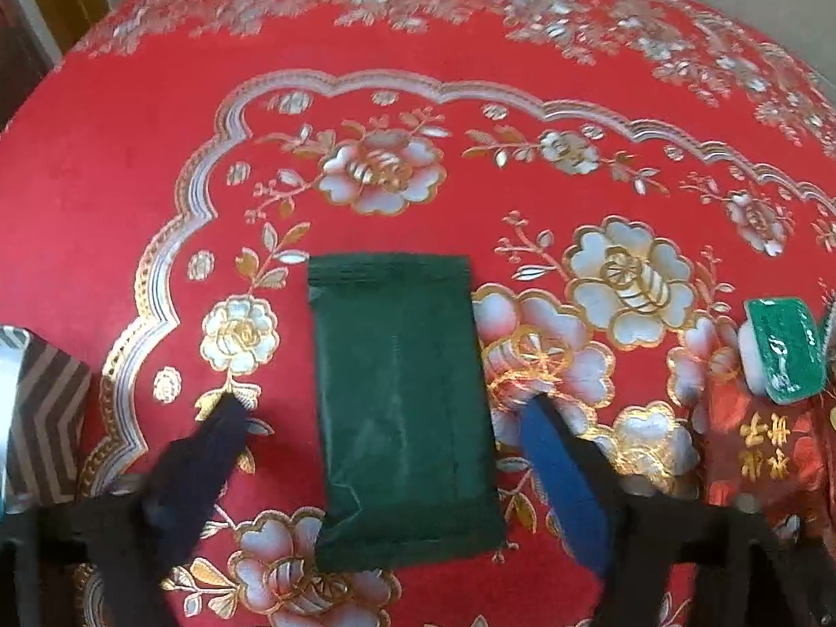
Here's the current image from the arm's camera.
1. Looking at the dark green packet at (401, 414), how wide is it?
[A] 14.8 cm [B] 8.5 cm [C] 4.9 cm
[C]
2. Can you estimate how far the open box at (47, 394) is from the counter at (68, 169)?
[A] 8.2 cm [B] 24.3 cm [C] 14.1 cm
[C]
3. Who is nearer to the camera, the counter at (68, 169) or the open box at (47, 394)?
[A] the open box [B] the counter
[A]
